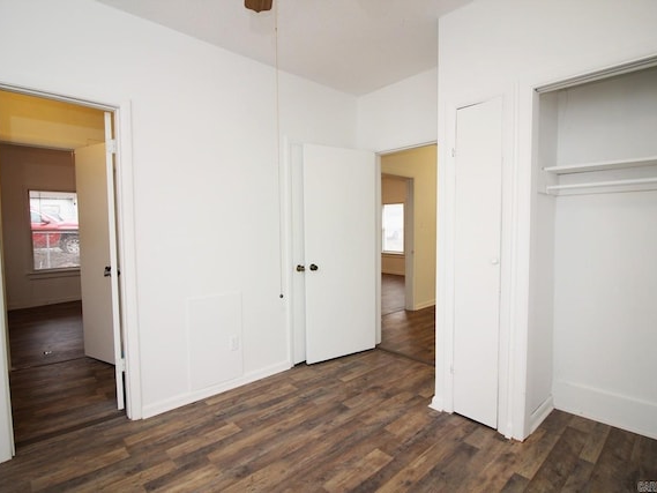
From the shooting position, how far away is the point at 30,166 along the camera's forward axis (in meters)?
6.11

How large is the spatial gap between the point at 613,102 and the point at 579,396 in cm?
205

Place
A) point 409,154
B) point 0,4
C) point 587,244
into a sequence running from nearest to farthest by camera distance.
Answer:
point 0,4 < point 587,244 < point 409,154

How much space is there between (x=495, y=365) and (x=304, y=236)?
1.94 m

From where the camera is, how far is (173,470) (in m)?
2.00

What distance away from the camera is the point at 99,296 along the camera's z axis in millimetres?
3503

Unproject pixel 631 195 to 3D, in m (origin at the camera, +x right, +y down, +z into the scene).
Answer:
(1.98, -0.33, 2.33)

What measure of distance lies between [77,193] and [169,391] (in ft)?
7.91

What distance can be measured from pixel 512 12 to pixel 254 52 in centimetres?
193

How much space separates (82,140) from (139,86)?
1.63 meters

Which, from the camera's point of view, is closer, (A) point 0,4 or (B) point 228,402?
(A) point 0,4

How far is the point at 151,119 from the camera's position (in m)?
2.56

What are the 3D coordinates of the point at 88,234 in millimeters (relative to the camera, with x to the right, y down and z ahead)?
(-2463, -118, 3585)

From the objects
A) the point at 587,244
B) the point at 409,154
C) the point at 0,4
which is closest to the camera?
the point at 0,4

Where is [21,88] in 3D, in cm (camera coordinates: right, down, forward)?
(-182, -94, 207)

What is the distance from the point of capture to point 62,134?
349 cm

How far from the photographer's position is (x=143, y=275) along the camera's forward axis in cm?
256

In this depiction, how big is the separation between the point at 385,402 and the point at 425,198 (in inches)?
150

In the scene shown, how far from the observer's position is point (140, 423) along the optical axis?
2.50m

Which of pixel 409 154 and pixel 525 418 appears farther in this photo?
pixel 409 154

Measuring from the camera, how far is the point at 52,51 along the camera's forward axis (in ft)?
7.04

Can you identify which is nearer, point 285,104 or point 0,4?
point 0,4

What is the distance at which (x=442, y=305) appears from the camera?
2.61 m
